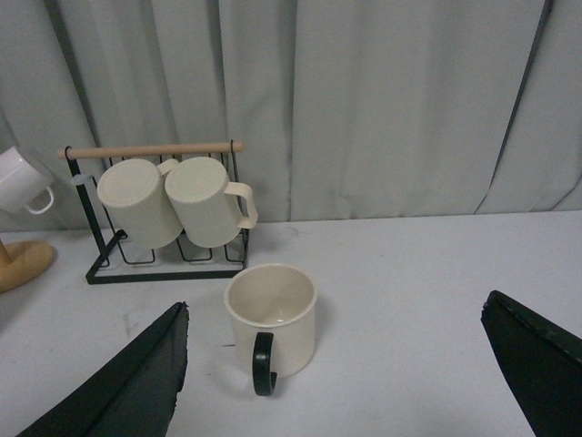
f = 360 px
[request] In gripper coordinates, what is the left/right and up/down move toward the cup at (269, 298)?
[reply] 1.4 inches left; 8.8 inches down
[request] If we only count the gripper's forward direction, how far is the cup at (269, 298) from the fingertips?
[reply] About 9.9 inches
